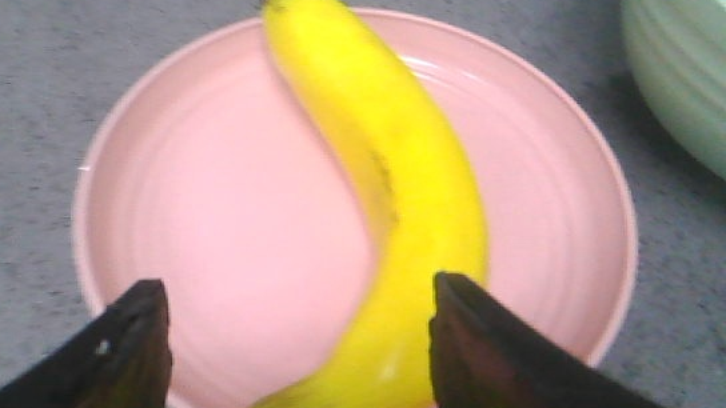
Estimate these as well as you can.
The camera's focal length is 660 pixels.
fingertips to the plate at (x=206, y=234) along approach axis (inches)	5
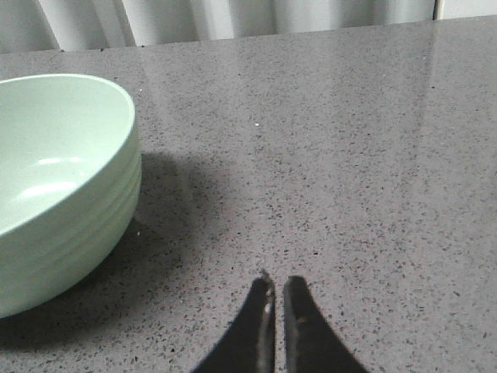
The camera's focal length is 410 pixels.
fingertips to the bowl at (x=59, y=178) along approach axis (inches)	9
